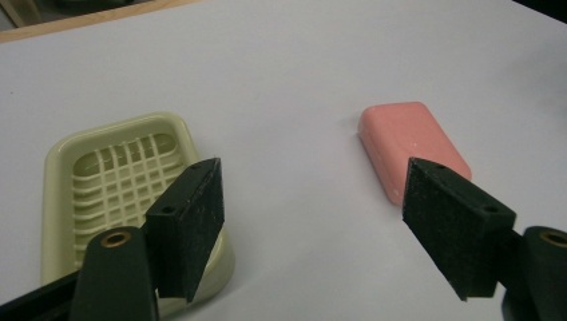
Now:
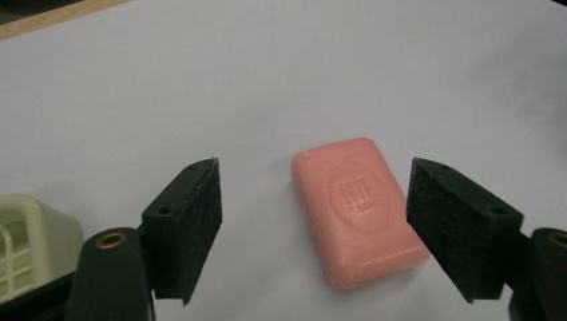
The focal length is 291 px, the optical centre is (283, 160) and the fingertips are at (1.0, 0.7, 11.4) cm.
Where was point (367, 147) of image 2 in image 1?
[420, 108]
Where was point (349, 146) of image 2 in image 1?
[407, 106]
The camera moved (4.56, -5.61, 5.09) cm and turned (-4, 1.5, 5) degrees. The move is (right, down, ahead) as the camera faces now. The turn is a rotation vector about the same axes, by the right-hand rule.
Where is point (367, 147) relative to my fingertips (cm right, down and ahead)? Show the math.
Match in image 1: (420, 108)
Lens distortion: small
Corrected for the turn = (420, 108) rotated by (4, -1.5, -5) degrees = (407, 76)
Parallax in y = 76 − 147 = -71 px
Pixels from centre = 76 − 160 = -84 px
Depth = (focal length × move down − pixels from centre × move ahead) ÷ parallax = (291 × (-5.61) − (-84) × 5.09) ÷ (-71) = (-1632.51 − (-427.56)) ÷ (-71) = -1204.95 ÷ (-71) = 17.0 cm
Right of the camera = (x − centre x) × depth ÷ focal length = (367 − 283) × 17.0 ÷ 291 = 4.9 cm
Down from the camera = (y − centre y) × depth ÷ focal length = (147 − 160) × 17.0 ÷ 291 = -0.8 cm
From the fingertips = (right, down, depth) − fingertips = (4.9, -0.8, 17.0) − (1.0, 0.7, 11.4) = (3.9, -1.5, 5.6) cm
Would the fingertips close on that exact spot? no
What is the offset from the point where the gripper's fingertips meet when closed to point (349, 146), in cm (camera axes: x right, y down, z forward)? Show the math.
Match in image 1: (407, 106)
Lens distortion: small
Corrected for the turn = (407, 106) rotated by (4, -1.5, -5) degrees = (394, 75)
Parallax in y = 75 − 146 = -71 px
Pixels from centre = 75 − 160 = -85 px
Depth = (focal length × move down − pixels from centre × move ahead) ÷ parallax = (291 × (-5.61) − (-85) × 5.09) ÷ (-71) = (-1632.51 − (-432.65)) ÷ (-71) = -1199.86 ÷ (-71) = 16.9 cm
Right of the camera = (x − centre x) × depth ÷ focal length = (349 − 283) × 16.9 ÷ 291 = 3.8 cm
Down from the camera = (y − centre y) × depth ÷ focal length = (146 − 160) × 16.9 ÷ 291 = -0.8 cm
From the fingertips = (right, down, depth) − fingertips = (3.8, -0.8, 16.9) − (1.0, 0.7, 11.4) = (2.8, -1.5, 5.5) cm
Would the fingertips close on that exact spot? no
